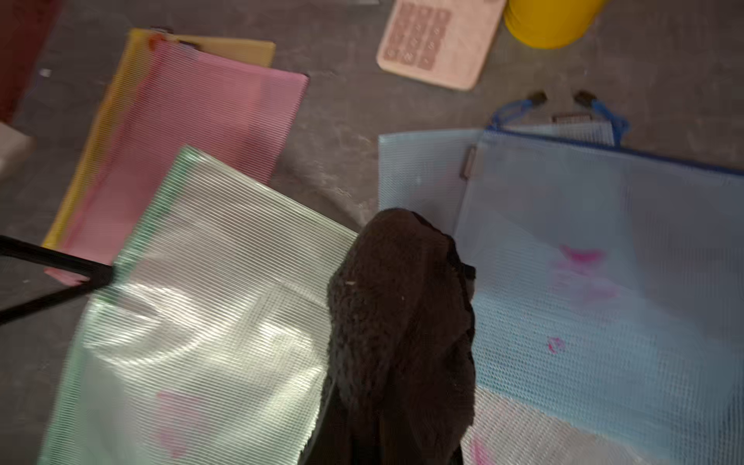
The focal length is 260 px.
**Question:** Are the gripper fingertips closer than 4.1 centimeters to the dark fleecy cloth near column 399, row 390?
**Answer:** Yes

